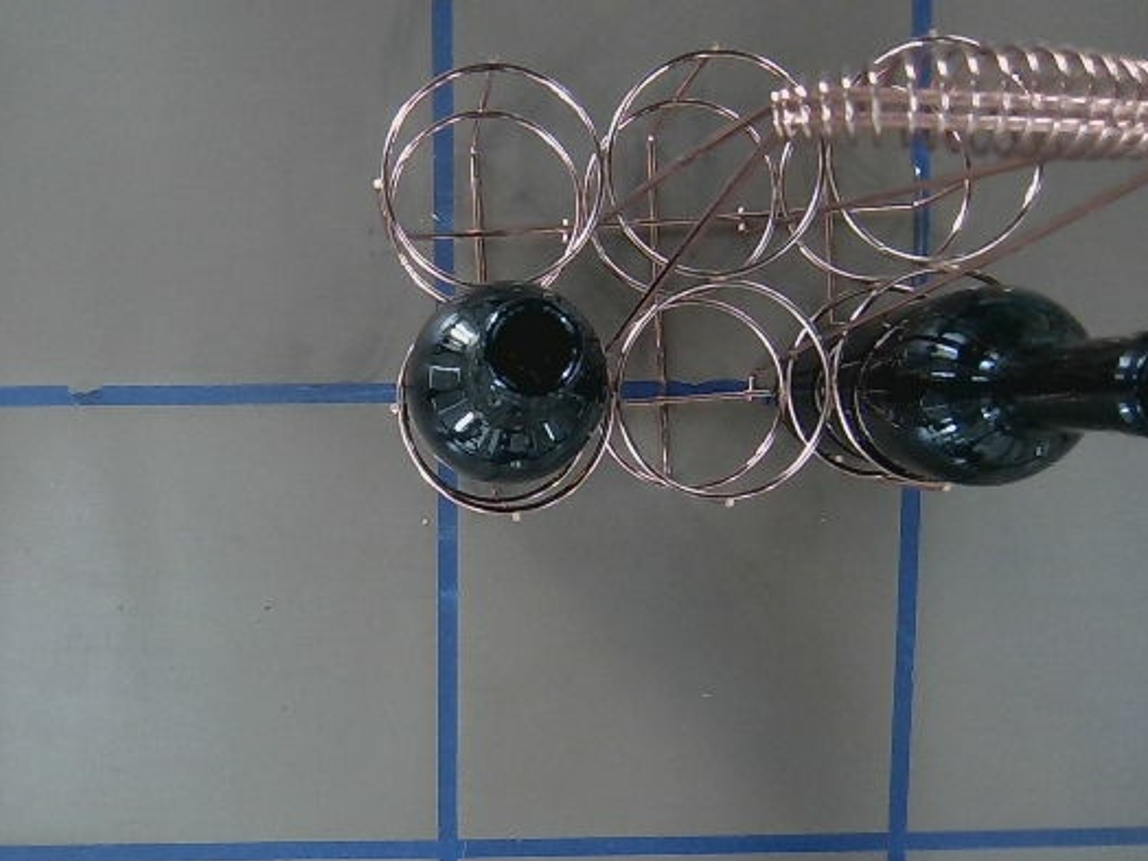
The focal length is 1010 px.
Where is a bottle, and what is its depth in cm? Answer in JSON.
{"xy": [504, 393], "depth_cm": 26.1}
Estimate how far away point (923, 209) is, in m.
0.51
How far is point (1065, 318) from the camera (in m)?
0.35
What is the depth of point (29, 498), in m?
0.52
